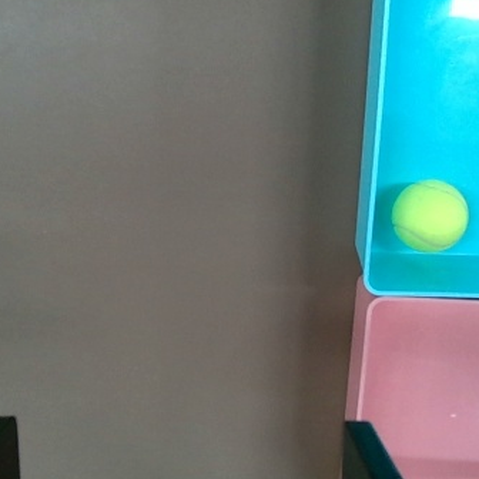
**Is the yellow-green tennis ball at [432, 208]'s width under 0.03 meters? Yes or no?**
no

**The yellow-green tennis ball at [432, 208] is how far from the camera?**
480 millimeters

